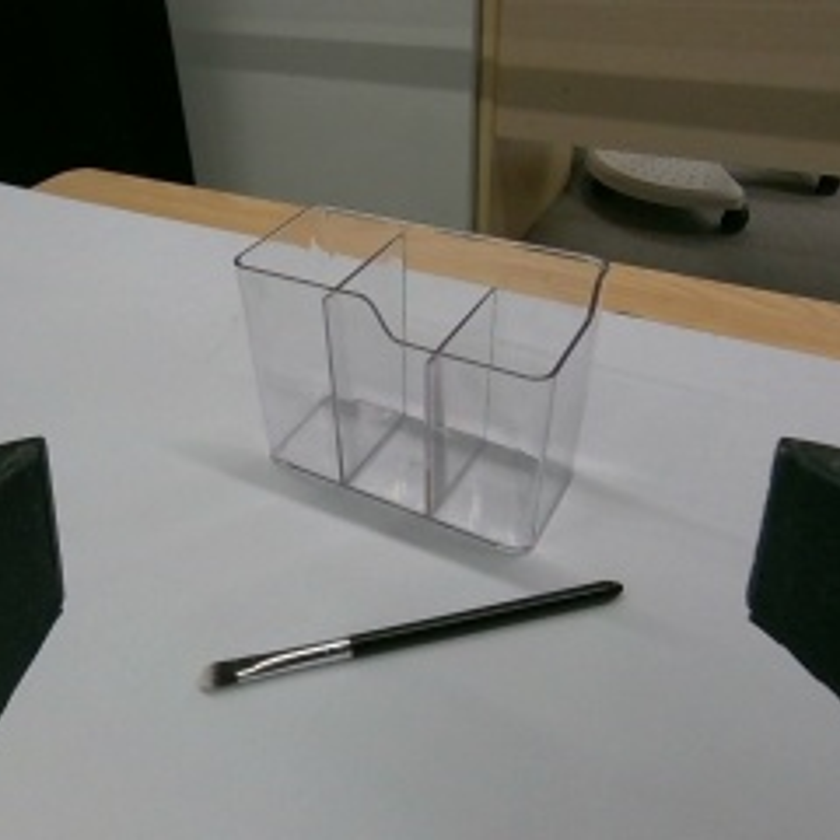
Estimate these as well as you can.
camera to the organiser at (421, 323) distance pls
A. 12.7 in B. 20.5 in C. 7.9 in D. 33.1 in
A
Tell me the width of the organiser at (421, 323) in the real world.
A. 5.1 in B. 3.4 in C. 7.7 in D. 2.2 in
A
